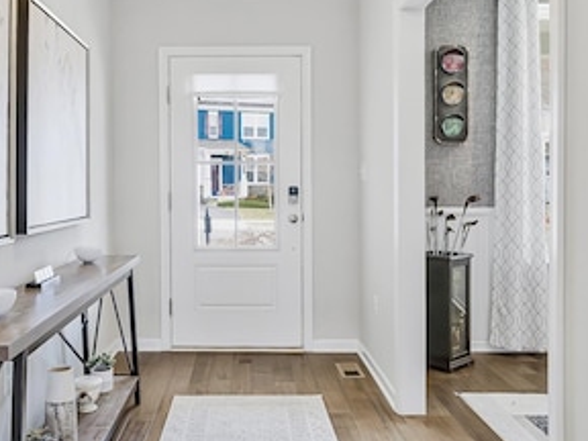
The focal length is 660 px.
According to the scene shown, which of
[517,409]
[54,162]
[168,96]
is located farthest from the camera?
[168,96]

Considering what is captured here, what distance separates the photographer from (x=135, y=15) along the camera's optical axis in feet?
14.5

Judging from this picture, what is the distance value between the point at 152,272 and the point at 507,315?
2.43m

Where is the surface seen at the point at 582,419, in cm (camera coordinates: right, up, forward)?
(66, -46, 163)

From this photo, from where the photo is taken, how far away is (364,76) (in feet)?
14.3

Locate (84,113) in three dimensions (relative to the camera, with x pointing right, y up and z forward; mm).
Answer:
(-1156, 592, 3527)

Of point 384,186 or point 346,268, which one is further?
point 346,268

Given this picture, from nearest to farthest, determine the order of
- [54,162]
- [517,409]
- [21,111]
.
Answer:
[21,111]
[54,162]
[517,409]

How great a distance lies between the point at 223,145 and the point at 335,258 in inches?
43.2

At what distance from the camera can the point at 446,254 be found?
14.1 ft

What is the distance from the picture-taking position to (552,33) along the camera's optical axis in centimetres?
170

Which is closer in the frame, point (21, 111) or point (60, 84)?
point (21, 111)

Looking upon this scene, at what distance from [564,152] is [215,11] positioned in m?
3.30

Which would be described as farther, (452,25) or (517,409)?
(452,25)

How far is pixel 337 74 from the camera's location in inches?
178

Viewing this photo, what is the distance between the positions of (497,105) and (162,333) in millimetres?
2781

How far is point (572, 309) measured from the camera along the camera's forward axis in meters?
1.66

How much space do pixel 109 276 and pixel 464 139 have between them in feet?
9.18

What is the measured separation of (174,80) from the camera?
4.47m

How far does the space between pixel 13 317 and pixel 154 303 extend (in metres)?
2.68

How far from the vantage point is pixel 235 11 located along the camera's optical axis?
4.45 metres

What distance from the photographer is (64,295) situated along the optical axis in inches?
90.9

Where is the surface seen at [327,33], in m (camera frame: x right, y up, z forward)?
(0.22, 1.29, 4.51)
